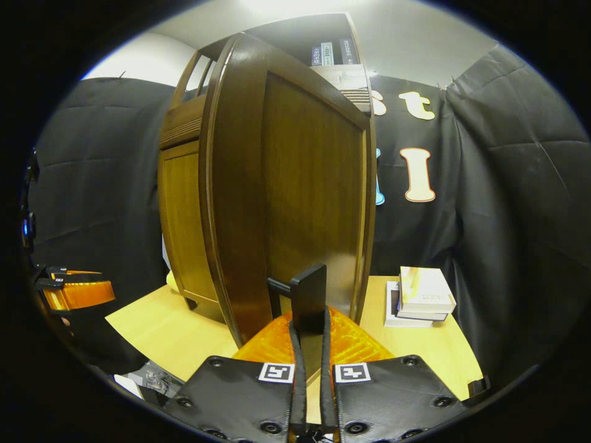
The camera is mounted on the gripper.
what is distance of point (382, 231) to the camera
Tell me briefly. 88.5 centimeters, roughly.
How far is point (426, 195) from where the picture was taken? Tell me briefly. Somewhere near 81.1 centimeters.
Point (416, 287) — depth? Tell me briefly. Maybe 51.5 centimeters.
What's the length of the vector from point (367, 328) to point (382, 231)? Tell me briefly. It's about 54.6 centimeters.
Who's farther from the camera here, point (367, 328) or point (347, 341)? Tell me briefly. Probably point (367, 328).
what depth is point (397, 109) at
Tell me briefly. Somewhere near 82.4 centimeters.
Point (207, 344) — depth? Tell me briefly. Looks like 41.1 centimeters.
